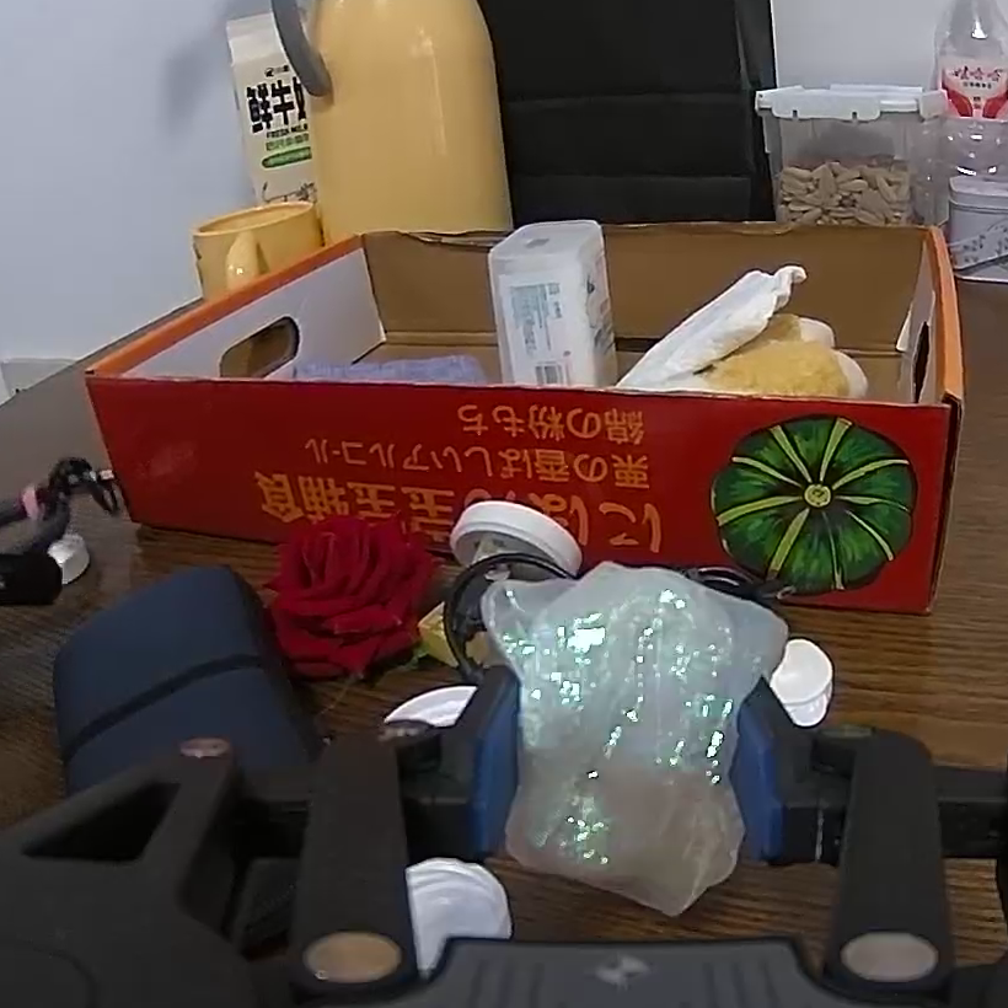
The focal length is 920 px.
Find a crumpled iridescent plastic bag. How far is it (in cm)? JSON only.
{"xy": [630, 716], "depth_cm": 13.2}
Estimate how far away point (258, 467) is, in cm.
31.9
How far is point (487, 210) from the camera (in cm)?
63.4
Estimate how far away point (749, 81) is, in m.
0.63
